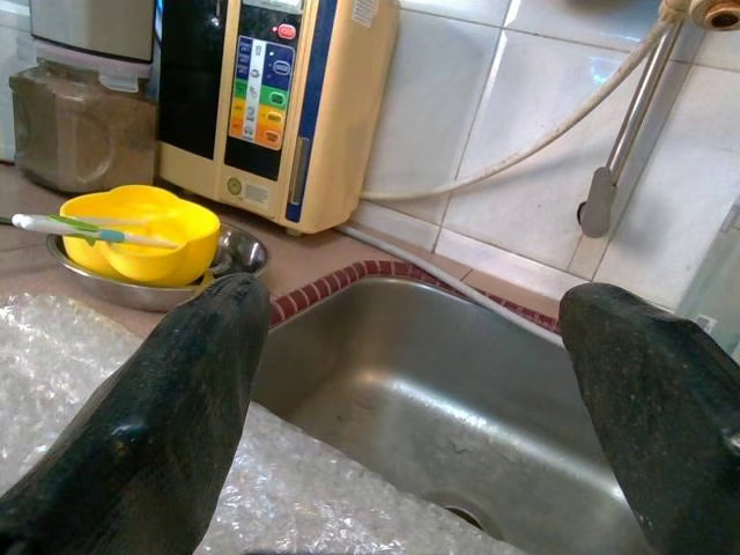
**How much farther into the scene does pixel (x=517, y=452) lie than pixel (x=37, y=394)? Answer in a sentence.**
Subtracting the depth of pixel (x=37, y=394) from that of pixel (x=517, y=452) gives 30.4 centimeters.

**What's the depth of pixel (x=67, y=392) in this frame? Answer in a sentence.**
The photo places pixel (x=67, y=392) at a depth of 20.3 centimeters.

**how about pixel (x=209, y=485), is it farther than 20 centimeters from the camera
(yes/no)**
no

